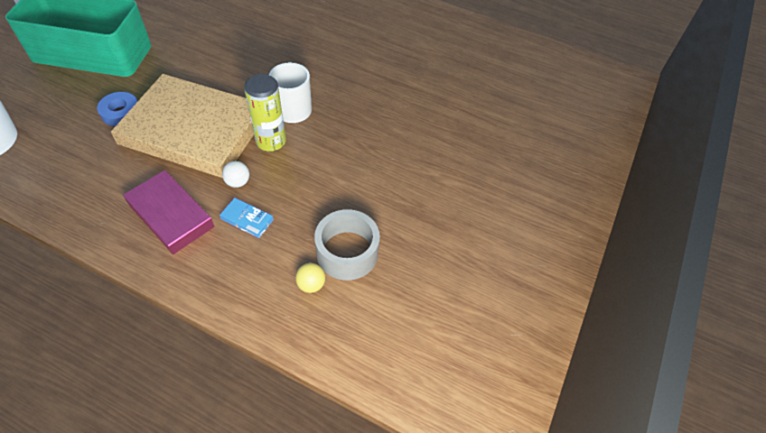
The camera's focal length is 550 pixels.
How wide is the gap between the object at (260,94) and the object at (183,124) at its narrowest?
roughly 1 centimetre
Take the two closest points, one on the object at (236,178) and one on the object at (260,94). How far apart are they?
roughly 6 centimetres
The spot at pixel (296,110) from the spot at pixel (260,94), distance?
roughly 13 centimetres
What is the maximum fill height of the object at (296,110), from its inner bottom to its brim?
roughly 8 centimetres
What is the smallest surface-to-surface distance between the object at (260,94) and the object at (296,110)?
roughly 3 centimetres
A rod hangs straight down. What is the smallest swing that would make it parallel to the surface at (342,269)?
roughly 0 degrees
